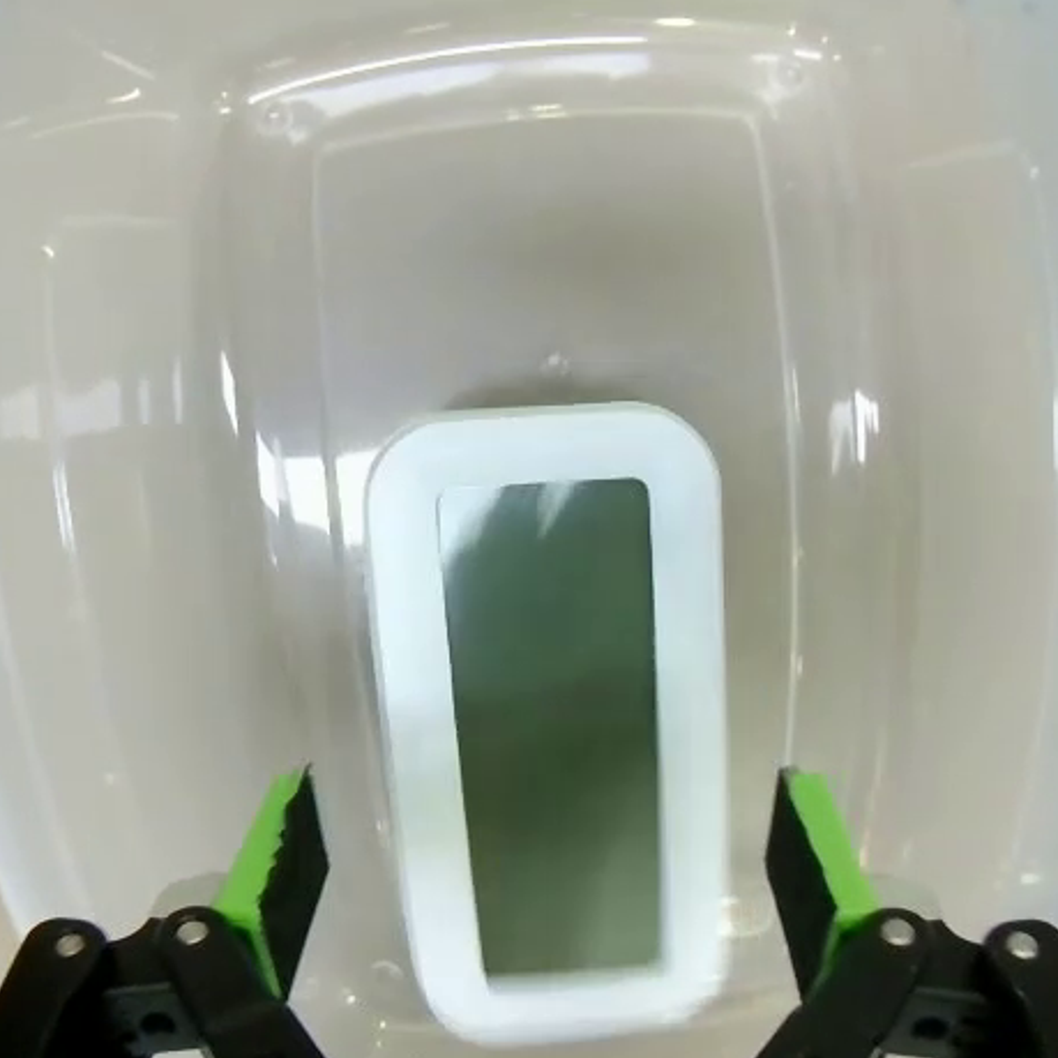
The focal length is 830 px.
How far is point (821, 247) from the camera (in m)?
0.188
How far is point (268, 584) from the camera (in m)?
0.217
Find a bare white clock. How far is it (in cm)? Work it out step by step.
Pixel: (549, 722)
Opposite edges: (383, 730), (724, 717)
Apparent span = sqrt((724 - 383)**2 + (730 - 717)**2) = 341 px
Real span ~ 7.0 cm
Distance from the camera = focal length * real span / apparent span = 830 * 7.0 / 341 = 17.0 cm
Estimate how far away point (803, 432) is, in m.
0.198
